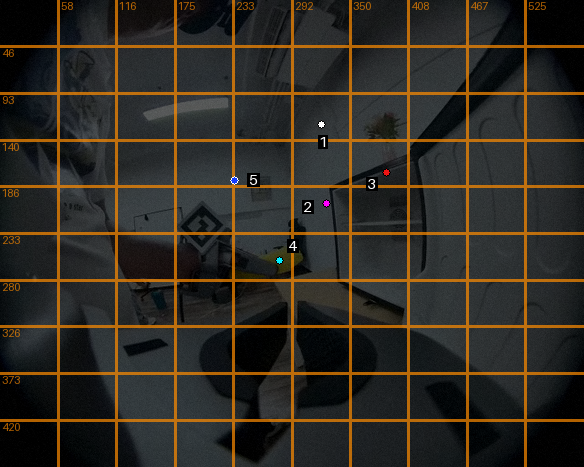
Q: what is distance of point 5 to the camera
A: 2.70 m.
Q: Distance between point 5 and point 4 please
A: 2.99 m.
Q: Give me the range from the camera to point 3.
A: 0.34 m.
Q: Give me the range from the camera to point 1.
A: 1.61 m.
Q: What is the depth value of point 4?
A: 0.27 m.
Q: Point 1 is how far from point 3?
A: 1.89 m.
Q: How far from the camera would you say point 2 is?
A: 1.90 m.
